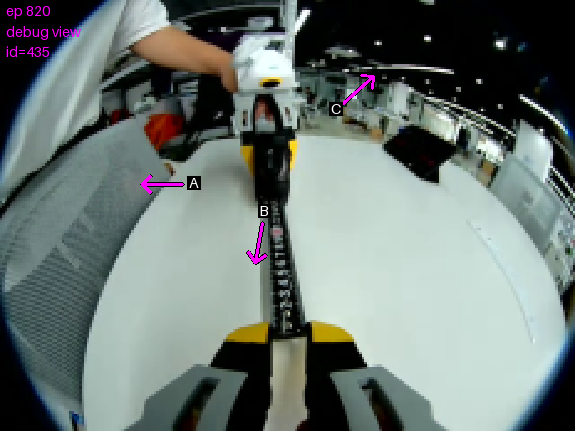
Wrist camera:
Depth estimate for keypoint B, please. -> Roughly 17.9 centimeters
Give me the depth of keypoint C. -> Roughly 378.8 centimeters
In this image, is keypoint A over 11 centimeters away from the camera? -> Yep
